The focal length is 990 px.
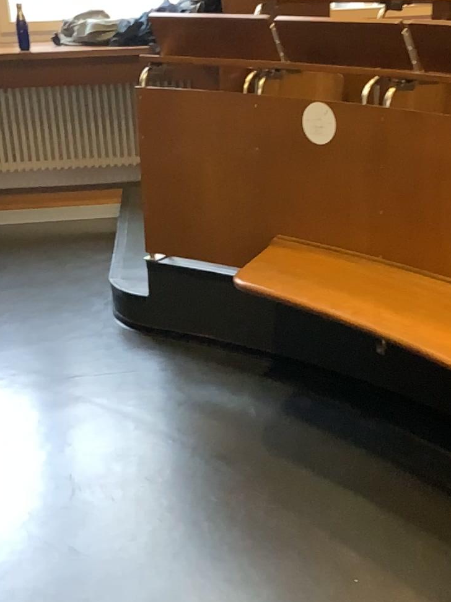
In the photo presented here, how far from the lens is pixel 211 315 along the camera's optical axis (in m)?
3.89

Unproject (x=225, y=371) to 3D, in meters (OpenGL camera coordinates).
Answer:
(0.00, -0.26, -3.66)

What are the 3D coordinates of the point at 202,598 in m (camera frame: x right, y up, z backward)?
(-0.05, -0.72, -2.43)

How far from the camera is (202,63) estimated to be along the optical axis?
364 centimetres

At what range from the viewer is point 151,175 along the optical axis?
152 inches

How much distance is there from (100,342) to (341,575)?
1784mm

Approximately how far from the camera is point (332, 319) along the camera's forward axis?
3.18m

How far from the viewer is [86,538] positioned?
8.83ft

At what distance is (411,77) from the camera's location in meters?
3.01

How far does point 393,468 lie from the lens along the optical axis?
2.92 m

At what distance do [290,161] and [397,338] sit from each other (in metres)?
0.94

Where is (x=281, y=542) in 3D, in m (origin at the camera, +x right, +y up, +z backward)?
(0.15, -0.63, -2.62)

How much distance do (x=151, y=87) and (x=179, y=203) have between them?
1.49 ft

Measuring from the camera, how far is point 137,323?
4.05 metres

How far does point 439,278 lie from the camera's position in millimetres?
3019
